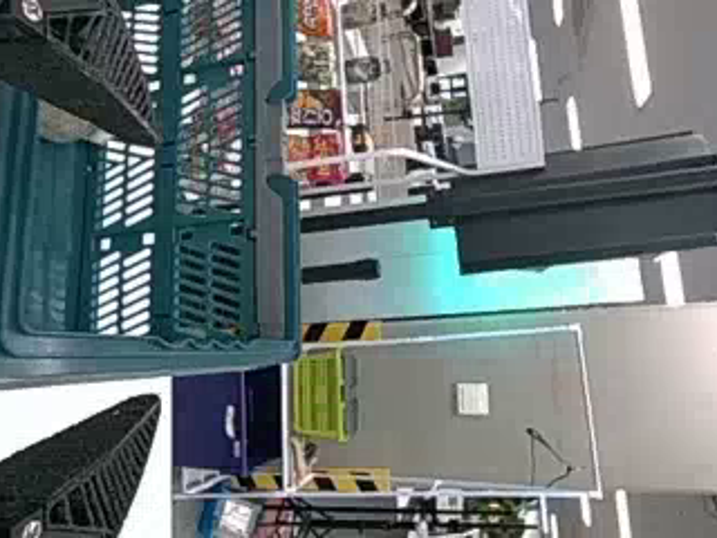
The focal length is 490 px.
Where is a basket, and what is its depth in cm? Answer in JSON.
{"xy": [326, 368], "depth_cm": 188.9}
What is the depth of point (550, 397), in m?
1.921
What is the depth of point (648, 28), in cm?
379.7
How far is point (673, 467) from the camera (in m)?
1.781
